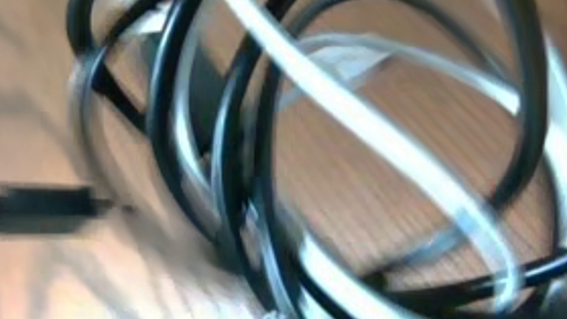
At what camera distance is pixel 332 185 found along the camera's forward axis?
0.262 m

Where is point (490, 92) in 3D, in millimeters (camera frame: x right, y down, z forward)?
(75, -25, 248)

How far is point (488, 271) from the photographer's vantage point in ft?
0.740

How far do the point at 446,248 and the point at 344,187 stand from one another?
0.045m

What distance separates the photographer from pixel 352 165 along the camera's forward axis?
0.858ft

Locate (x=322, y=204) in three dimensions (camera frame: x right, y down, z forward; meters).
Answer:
(0.014, 0.017, 0.261)

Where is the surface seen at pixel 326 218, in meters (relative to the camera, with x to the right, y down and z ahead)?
(0.016, 0.023, 0.258)

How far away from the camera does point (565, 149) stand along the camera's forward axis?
226 mm

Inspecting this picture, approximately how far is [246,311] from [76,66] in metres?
0.174

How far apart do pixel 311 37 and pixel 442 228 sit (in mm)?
103

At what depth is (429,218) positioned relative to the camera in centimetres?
24.1

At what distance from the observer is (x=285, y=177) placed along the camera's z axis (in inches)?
10.69

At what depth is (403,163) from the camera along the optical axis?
0.800 ft

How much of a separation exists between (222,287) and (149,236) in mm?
46

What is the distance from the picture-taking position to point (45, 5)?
1.247 ft

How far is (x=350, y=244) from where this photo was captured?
250mm

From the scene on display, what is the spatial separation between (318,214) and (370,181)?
0.024m
